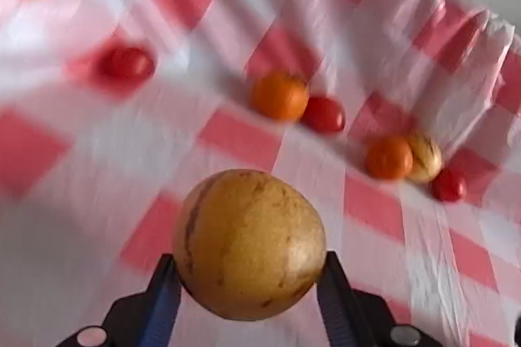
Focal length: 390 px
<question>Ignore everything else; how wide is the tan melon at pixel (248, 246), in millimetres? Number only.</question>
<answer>43</answer>
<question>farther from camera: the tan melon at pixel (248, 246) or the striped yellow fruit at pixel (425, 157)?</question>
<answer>striped yellow fruit</answer>
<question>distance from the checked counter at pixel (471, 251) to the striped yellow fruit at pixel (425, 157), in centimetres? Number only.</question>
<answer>9.6</answer>
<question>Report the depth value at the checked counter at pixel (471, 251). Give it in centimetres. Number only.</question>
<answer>30.3</answer>
